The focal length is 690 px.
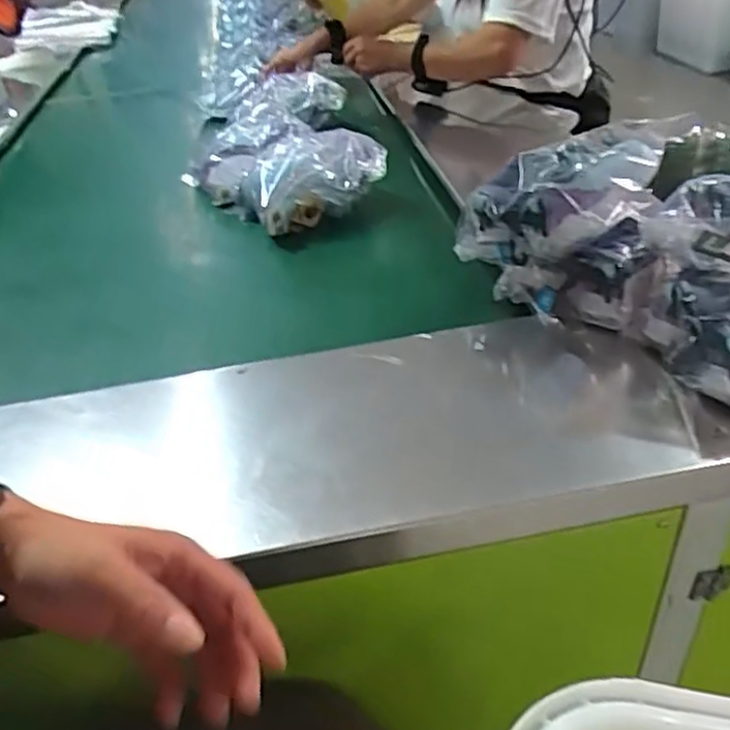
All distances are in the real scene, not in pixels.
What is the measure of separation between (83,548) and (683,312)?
0.513 meters

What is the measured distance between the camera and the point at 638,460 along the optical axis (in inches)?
21.19

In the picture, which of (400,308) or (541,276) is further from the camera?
(400,308)

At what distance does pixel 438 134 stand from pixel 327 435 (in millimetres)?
952

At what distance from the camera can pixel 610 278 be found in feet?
2.197

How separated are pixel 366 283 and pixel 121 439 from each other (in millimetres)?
403

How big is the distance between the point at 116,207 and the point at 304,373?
73.4 centimetres

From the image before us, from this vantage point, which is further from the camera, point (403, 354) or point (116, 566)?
point (403, 354)

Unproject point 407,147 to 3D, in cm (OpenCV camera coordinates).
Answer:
(7.6, -38.3, 121.5)

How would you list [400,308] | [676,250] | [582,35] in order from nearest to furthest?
[676,250] < [400,308] < [582,35]

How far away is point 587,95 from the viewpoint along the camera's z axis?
55.46 inches

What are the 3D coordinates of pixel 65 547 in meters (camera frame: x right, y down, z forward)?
(-0.159, 0.097, 0.366)

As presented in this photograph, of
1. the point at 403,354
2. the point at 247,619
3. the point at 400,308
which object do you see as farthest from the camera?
the point at 400,308

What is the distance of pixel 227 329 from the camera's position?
3.229 feet

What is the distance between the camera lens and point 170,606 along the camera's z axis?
1.136 ft

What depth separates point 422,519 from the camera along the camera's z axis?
0.510m

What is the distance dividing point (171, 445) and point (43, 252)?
59.1 cm

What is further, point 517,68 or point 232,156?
point 517,68

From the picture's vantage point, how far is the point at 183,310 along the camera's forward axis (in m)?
1.007

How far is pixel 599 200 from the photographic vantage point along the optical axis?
64.7cm

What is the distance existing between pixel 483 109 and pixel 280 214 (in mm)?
638

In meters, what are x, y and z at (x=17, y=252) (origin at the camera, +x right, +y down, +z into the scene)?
(-0.528, -0.170, 1.048)

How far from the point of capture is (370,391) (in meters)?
0.650
